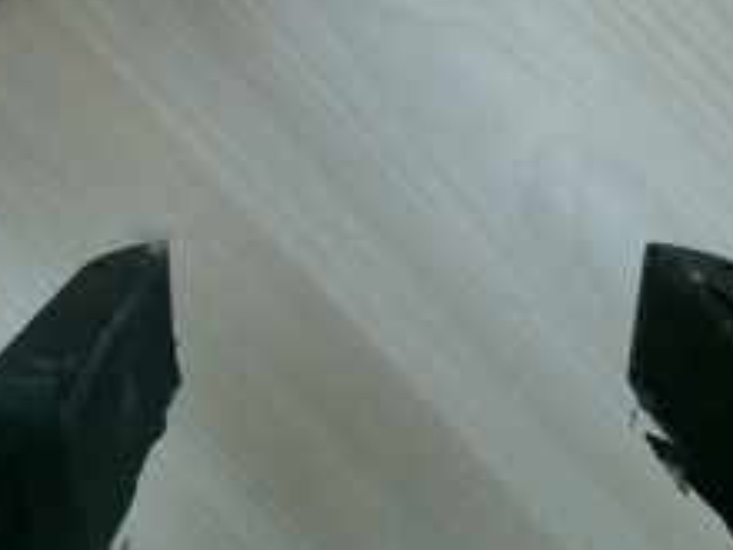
The range from the camera to the spot at (531,201) is one hundred eighty-four millimetres.
The spot at (531,201) lies at a distance from the spot at (534,295) of about twenty-four millimetres.
As far as I can tell, the spot at (444,465) is one hundred seventy-seven millimetres from the camera.
The spot at (328,498) has a depth from the camera of one hundred seventy-one millimetres.
